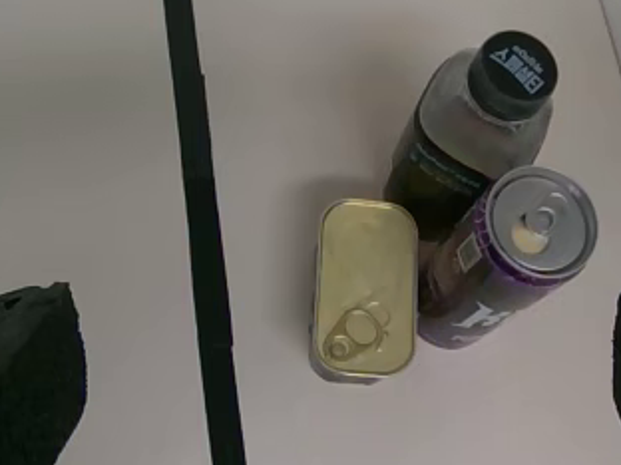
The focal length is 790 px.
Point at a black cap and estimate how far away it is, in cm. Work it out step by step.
Location: (512, 76)
Edges: (494, 113), (532, 37)
Span in the image = sqrt((532 - 494)^2 + (113 - 37)^2) = 85 px
Real span: about 4.1 cm
Distance from the camera = focal length * real span / span in the image = 790 * 4.1 / 85 = 38.1 cm
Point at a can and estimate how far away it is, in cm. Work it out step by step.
Location: (526, 239)
Edges: (468, 211), (530, 304)
Span in the image = sqrt((530 - 468)^2 + (304 - 211)^2) = 112 px
Real span: about 5.3 cm
Distance from the camera = focal length * real span / span in the image = 790 * 5.3 / 112 = 37.4 cm
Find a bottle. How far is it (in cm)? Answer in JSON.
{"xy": [476, 126], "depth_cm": 38.1}
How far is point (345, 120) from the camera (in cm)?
51.7
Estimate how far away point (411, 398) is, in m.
0.469
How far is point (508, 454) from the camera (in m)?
0.471
